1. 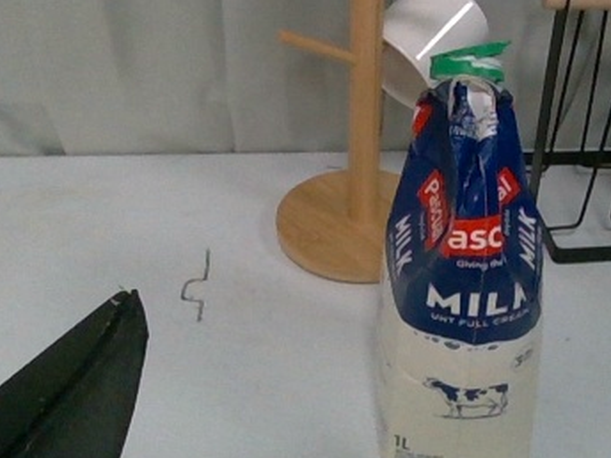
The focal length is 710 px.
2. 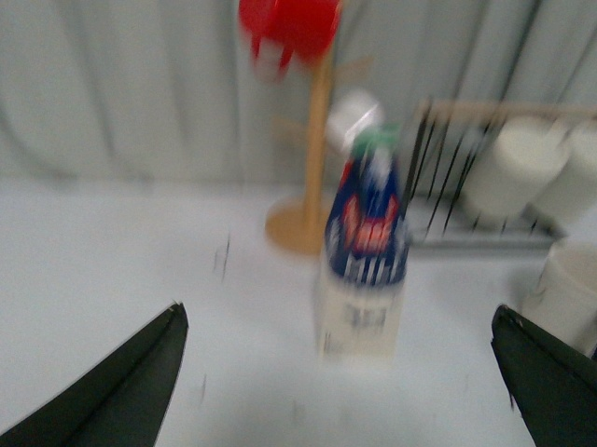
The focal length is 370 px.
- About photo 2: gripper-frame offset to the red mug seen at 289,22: Left: 1.6 cm / up: 6.4 cm / forward: 28.3 cm
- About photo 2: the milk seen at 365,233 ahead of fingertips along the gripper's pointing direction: 13.7 cm
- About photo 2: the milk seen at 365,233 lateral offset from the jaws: Right: 3.6 cm
